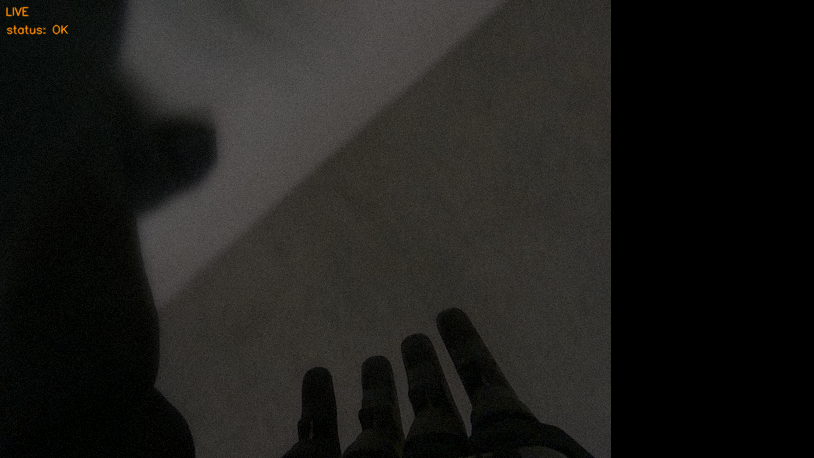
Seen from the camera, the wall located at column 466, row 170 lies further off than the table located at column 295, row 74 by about 8 inches.
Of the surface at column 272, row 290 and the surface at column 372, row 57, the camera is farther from the surface at column 272, row 290.
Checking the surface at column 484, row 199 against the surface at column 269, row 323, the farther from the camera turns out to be the surface at column 269, row 323.
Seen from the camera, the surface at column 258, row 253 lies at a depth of 29 inches.
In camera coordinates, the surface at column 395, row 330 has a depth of 25 inches.
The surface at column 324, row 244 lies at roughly 26 inches from the camera.
